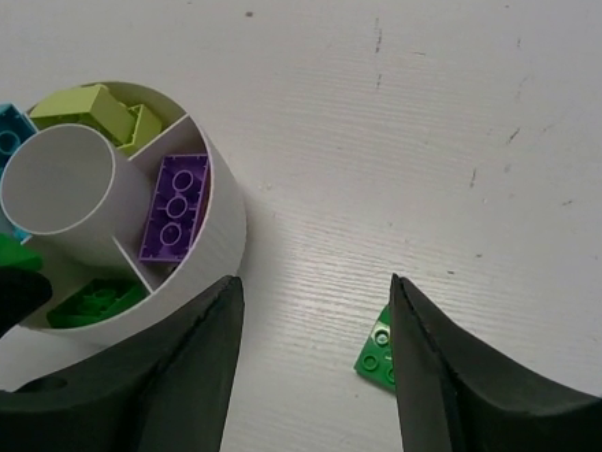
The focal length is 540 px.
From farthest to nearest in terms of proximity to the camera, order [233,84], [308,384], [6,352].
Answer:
[233,84] → [6,352] → [308,384]

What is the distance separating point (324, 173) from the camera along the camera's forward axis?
0.384 metres

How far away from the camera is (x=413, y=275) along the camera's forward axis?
34.7 cm

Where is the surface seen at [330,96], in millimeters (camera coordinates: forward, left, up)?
(405, -23, 98)

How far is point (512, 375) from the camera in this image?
80mm

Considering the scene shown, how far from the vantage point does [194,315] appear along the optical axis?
113 millimetres

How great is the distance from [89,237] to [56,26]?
28.7 cm

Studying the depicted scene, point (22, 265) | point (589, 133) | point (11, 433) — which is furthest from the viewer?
point (589, 133)

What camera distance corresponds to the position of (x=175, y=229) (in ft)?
0.995

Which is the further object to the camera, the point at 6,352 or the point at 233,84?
the point at 233,84

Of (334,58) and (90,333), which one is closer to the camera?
(90,333)

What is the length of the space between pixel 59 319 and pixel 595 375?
309mm

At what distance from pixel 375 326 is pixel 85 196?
0.634ft

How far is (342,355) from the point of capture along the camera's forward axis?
0.338m

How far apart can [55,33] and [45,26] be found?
0.013m

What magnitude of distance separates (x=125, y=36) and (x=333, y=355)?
1.042 feet

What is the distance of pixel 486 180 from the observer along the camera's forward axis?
36.0 centimetres

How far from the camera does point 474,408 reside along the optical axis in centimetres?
6.2

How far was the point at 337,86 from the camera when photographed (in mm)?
406

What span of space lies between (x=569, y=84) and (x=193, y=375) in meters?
0.369

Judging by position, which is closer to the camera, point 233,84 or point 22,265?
point 22,265

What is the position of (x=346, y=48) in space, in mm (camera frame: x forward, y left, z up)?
(417, -36, 138)

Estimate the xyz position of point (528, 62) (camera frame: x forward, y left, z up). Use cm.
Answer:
(38.5, -16.9, 12.1)
